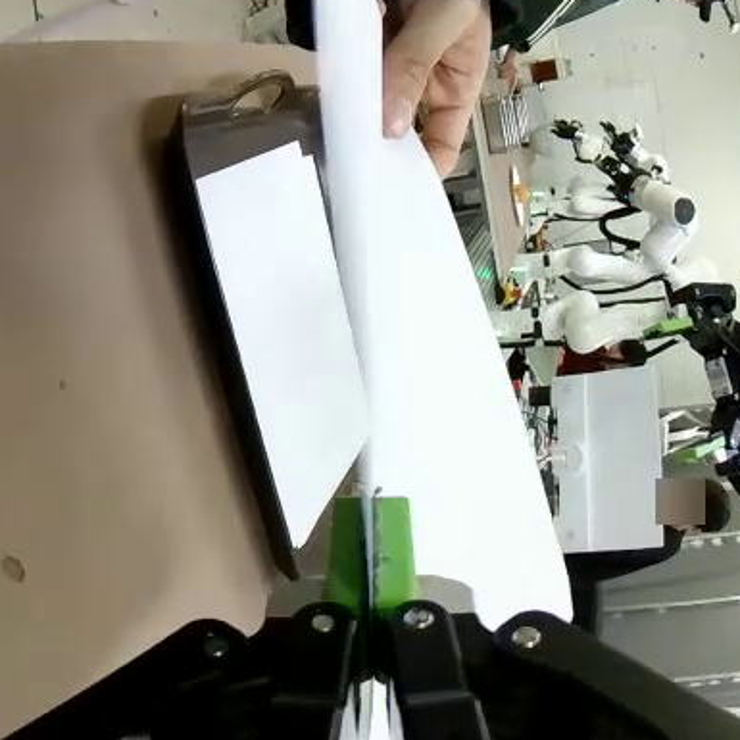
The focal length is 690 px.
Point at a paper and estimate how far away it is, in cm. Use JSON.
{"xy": [266, 222], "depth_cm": 55.8}
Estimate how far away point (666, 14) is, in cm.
383.6
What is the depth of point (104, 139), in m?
0.39
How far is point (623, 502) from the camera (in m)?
2.04
